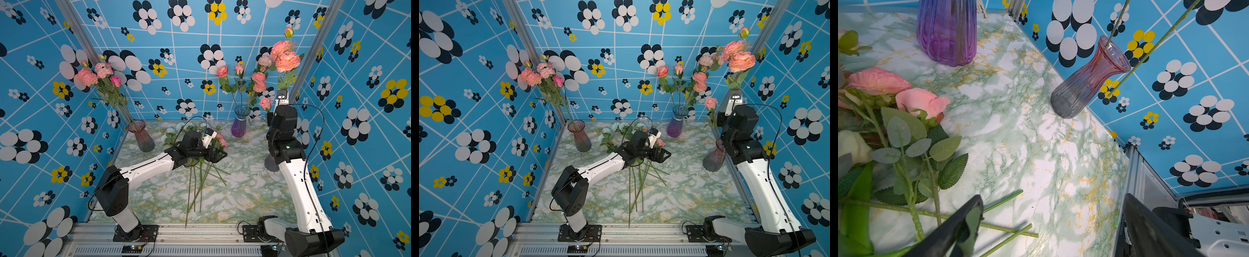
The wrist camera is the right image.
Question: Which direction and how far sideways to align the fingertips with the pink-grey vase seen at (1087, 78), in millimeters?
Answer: Should be 92 mm right.

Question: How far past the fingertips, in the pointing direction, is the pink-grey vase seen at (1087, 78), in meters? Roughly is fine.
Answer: Roughly 0.31 m ahead of the tips.

